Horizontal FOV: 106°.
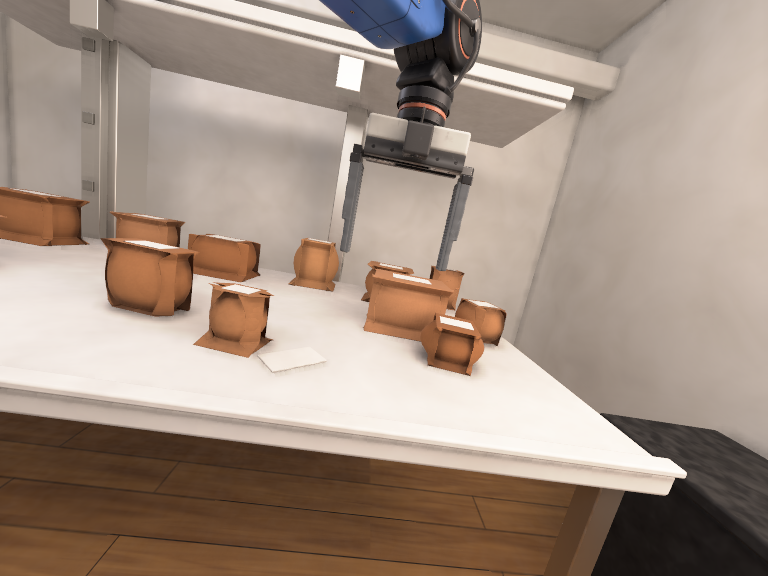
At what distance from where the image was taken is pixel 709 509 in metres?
0.670

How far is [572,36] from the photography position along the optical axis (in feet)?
6.398

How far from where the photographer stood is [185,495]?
1.003 m

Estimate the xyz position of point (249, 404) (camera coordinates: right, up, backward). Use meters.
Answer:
(-0.210, -0.182, -0.449)

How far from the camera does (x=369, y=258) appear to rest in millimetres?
2250

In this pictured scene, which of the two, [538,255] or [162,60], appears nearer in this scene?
[162,60]

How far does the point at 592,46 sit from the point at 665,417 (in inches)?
93.72

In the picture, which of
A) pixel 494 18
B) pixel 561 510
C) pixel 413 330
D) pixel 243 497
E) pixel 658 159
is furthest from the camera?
pixel 494 18

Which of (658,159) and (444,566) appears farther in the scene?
(658,159)

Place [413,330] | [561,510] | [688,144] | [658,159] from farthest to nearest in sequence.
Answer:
[658,159] → [688,144] → [561,510] → [413,330]

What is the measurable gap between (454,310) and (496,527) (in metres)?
0.895

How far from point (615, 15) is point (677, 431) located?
2298 millimetres

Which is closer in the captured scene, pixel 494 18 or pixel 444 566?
pixel 444 566

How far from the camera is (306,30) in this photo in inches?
43.33

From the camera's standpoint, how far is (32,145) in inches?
77.92

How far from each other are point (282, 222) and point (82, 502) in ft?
5.665

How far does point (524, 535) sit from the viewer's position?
110.0 centimetres

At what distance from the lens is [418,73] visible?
342mm

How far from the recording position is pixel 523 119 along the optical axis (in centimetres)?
137.8

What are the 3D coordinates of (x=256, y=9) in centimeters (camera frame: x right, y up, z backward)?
(-47.9, 104.7, -107.9)

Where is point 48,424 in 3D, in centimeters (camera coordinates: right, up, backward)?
(-137.3, -55.9, -117.5)

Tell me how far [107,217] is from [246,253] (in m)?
0.968

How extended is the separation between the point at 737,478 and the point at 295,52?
79.90 inches
